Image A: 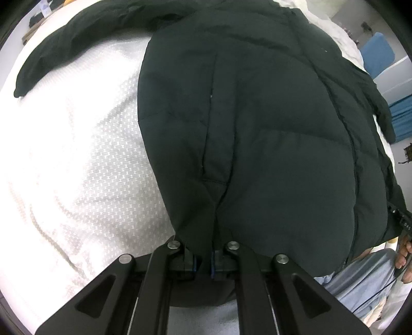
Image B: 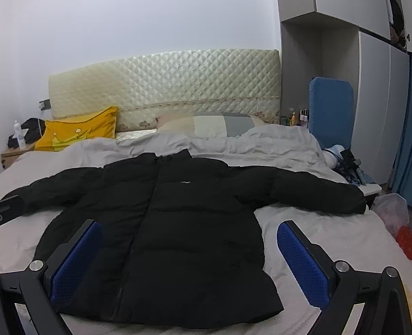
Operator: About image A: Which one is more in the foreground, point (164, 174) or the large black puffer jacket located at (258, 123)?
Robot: point (164, 174)
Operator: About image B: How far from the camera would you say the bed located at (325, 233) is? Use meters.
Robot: 0.479 m
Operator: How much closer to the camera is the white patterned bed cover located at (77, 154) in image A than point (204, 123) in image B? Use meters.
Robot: 0.995 m
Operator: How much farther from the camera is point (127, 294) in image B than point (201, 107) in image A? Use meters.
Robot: 0.156 m
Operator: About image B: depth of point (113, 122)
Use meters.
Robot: 1.259 m
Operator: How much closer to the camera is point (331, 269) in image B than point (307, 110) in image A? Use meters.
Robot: 0.067 m
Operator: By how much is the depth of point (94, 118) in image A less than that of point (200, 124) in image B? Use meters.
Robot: 0.986 m
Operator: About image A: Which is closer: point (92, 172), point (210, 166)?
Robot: point (210, 166)
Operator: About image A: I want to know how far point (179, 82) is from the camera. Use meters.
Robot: 0.119 m
